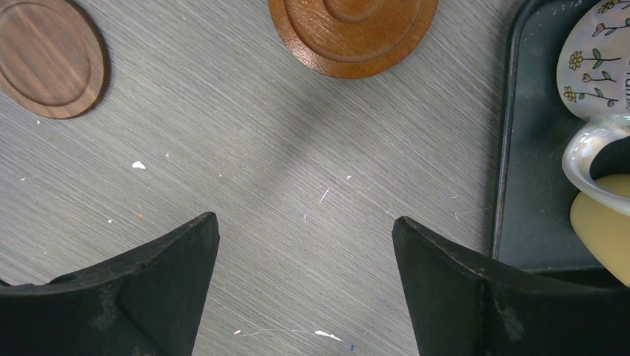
Is 12 inches more than the distance from the fingertips to the black tray at x=520, y=148? Yes or no? yes
After a 5 inches push forward along its pointing axis, is the end effector still shy of the flowered mug at x=594, y=67? Yes or no? no
Check: the flowered mug at x=594, y=67 lies to the left of the end effector? Yes or no? no
